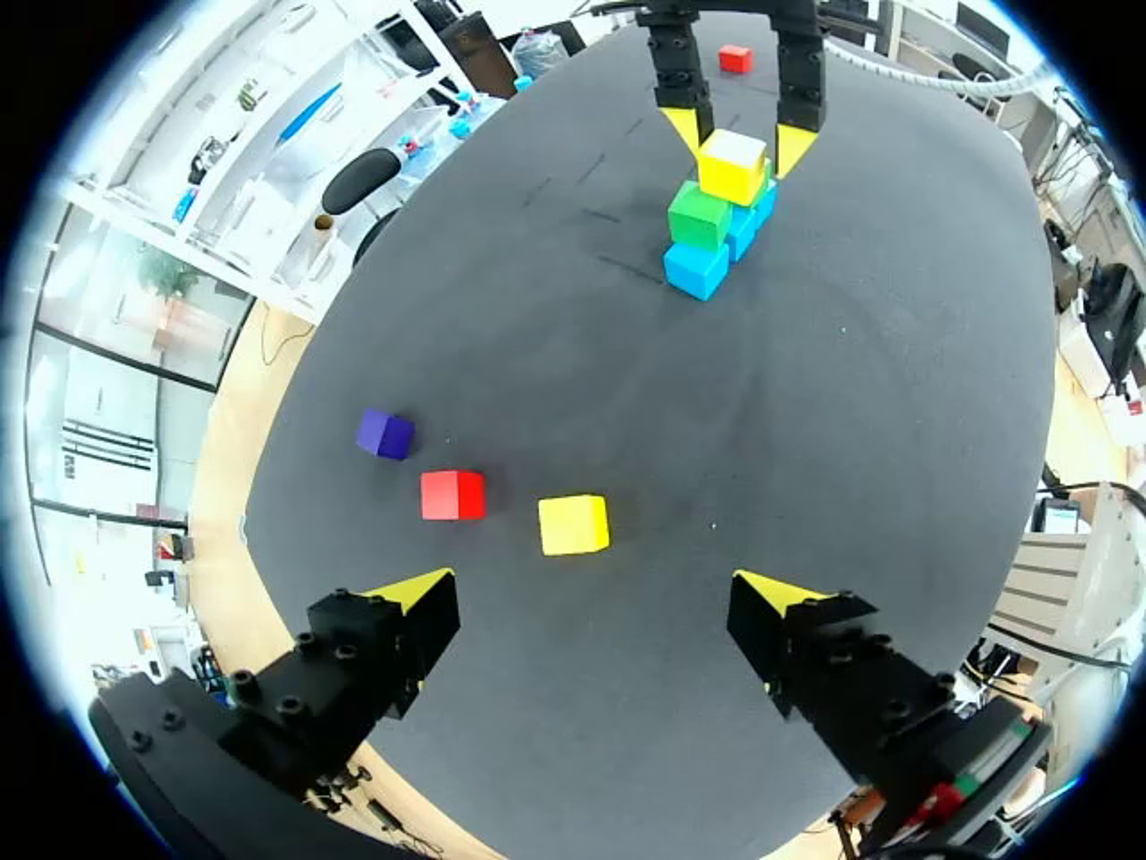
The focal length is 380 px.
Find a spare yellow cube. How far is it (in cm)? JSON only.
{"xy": [573, 524], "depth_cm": 19.3}
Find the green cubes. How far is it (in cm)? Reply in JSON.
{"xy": [699, 214], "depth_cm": 17.6}
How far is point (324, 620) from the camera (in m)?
0.06
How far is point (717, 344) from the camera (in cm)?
21.9
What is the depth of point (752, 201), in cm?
18.1
